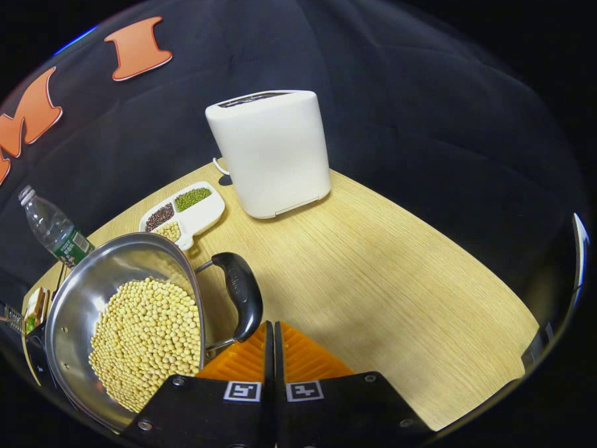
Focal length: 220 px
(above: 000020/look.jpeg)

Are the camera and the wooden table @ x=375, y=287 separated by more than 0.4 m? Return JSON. {"value": false}
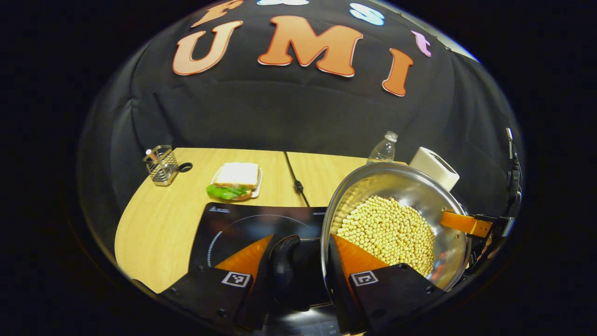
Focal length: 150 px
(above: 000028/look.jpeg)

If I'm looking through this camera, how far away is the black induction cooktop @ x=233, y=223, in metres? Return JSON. {"value_m": 0.236}
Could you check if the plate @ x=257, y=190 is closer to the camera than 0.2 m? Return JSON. {"value": false}
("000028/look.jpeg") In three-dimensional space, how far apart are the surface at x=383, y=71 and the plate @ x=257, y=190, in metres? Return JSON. {"value_m": 0.673}
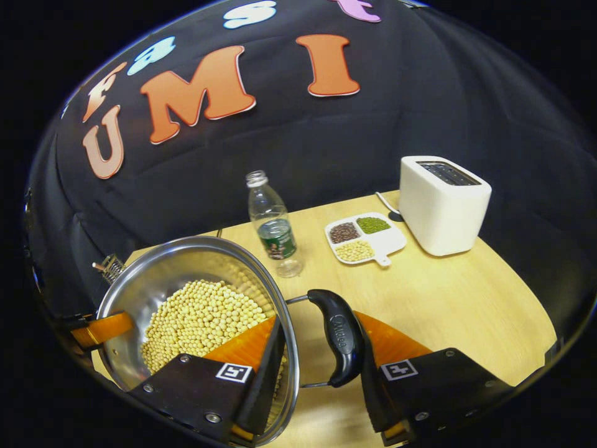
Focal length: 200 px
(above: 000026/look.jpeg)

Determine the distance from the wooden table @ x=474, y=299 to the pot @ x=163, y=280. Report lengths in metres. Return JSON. {"value_m": 0.468}
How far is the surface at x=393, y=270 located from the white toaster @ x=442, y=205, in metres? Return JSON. {"value_m": 0.154}
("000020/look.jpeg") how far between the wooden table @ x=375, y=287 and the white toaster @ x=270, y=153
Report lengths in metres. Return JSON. {"value_m": 0.174}
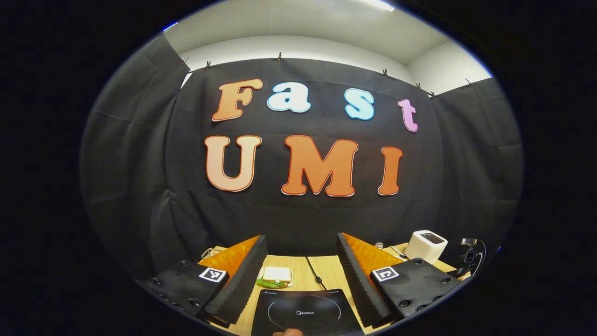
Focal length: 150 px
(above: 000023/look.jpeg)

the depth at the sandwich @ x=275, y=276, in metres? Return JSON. {"value_m": 0.419}
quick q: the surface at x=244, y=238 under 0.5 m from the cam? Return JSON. {"value": false}
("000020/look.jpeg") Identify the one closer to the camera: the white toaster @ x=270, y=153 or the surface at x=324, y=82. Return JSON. {"value": "white toaster @ x=270, y=153"}
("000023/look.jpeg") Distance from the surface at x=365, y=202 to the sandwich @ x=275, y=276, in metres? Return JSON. {"value_m": 0.573}
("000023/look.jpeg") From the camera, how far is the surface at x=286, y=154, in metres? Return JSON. {"value_m": 0.658}
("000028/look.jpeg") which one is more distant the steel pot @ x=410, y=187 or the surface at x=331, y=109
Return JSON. {"value": "surface at x=331, y=109"}
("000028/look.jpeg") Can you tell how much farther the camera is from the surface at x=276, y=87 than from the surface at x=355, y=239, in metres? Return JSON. {"value_m": 0.273}
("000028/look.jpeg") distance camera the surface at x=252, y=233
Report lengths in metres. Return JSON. {"value_m": 0.227}
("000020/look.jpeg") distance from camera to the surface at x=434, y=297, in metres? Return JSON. {"value_m": 0.149}
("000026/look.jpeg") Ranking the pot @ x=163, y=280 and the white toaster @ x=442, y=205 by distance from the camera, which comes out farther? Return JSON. {"value": "white toaster"}
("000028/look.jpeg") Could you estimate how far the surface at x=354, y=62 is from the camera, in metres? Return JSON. {"value_m": 0.379}
